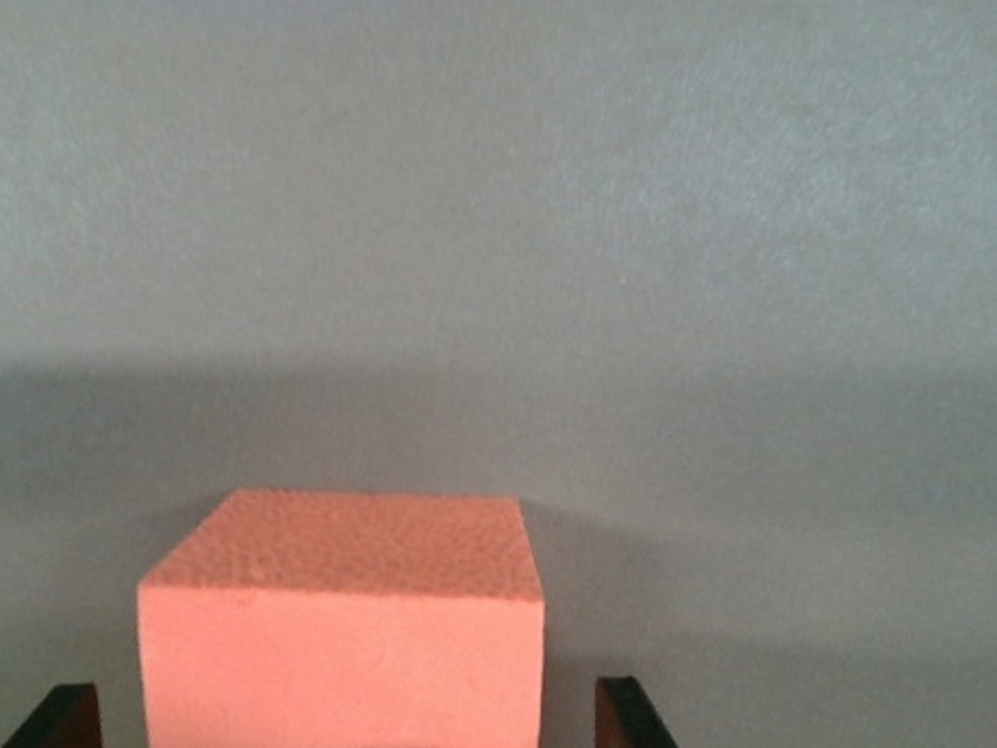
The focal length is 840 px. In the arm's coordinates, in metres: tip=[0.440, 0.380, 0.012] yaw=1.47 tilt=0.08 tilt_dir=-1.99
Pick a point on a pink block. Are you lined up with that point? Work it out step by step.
Pink block: at (342, 642)
Where the gripper would land: (351, 690)
Offset right in the picture ~ 0.005 m
Offset up in the picture ~ 0.029 m
Picture right, in the arm's axes = (cos(yaw), sin(yaw)) = (cos(1.47), sin(1.47)) = (0.101, 0.995)
Picture up, in the arm's axes = (-sin(yaw), cos(yaw)) = (-0.995, 0.101)
Move = offset right * picture right + offset up * picture up = 0.005 * (0.101, 0.995) + 0.029 * (-0.995, 0.101) = (-0.028, 0.008) m
Goal = tip + move = (0.440, 0.380) + (-0.028, 0.008) = (0.412, 0.388) m
Length of the move = sqrt((-0.028)**2 + 0.008**2) = 0.029 m
Lined up (within 0.02 m)? 0.029 >= 0.02, so no
